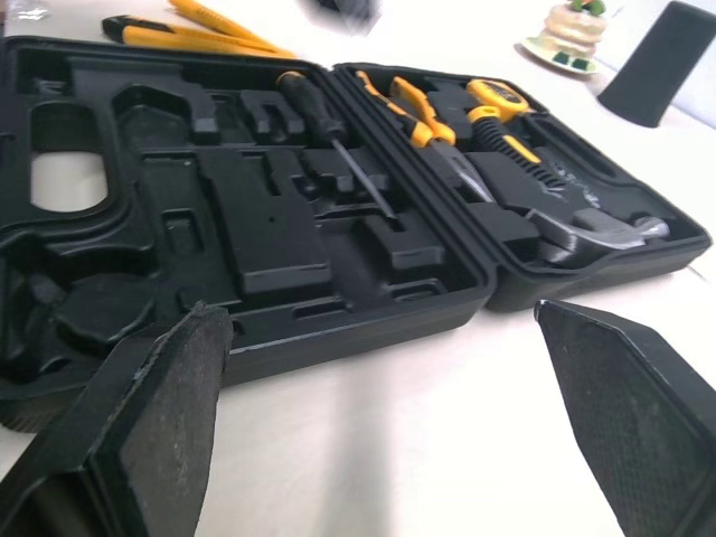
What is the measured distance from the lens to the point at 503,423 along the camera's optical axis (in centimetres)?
17.5

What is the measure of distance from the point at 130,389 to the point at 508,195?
0.242 metres

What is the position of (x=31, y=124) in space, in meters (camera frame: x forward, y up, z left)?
(0.201, 0.065, 0.148)

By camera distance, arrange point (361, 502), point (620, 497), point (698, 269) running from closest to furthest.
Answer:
1. point (620, 497)
2. point (361, 502)
3. point (698, 269)

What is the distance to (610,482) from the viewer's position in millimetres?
75

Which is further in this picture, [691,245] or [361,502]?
[691,245]

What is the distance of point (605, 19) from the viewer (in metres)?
0.598

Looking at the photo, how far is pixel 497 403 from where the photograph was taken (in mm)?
182

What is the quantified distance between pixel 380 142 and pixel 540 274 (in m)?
0.120

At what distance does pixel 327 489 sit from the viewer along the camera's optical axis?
0.141 meters

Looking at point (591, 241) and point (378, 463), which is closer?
point (378, 463)

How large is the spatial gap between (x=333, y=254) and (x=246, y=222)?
42 mm

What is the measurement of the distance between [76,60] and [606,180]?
348 mm

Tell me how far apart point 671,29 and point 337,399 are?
0.586 m

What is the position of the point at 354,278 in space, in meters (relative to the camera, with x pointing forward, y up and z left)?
(0.198, -0.004, 0.001)

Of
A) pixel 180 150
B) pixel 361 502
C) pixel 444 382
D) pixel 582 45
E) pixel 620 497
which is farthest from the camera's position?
pixel 582 45

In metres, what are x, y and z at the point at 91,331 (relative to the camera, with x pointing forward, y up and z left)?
(0.140, -0.020, 0.084)

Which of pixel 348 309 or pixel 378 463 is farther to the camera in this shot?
pixel 348 309

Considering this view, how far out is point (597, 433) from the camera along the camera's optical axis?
79mm

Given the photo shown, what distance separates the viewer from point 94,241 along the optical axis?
16.2 centimetres

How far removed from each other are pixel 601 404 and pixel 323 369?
110 millimetres

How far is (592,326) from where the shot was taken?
0.261ft

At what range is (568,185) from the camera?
294 mm
